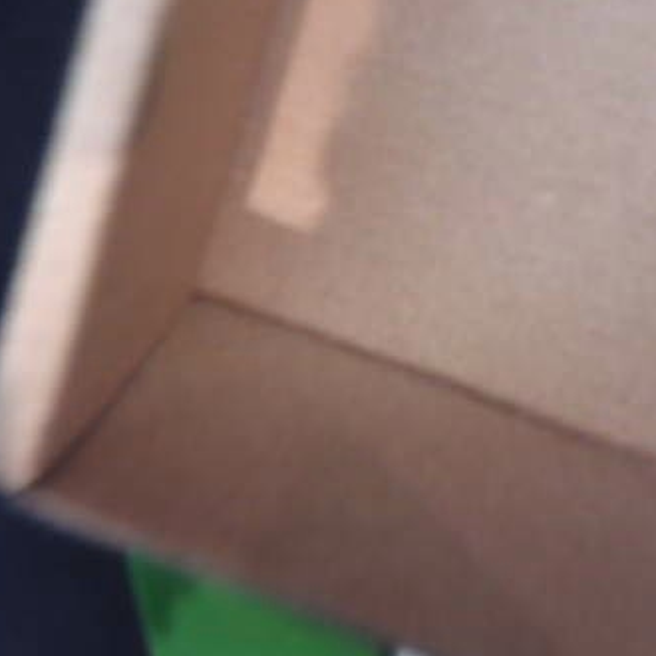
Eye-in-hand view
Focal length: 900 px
Are the gripper and the box at pixel (x=448, y=313) aligned to within 50 millimeters?
Answer: yep
Along the approach vector, what's the offset from the TCP to the box at pixel (x=448, y=313)? Answer in mm.
Answer: About 48 millimeters along the axis.
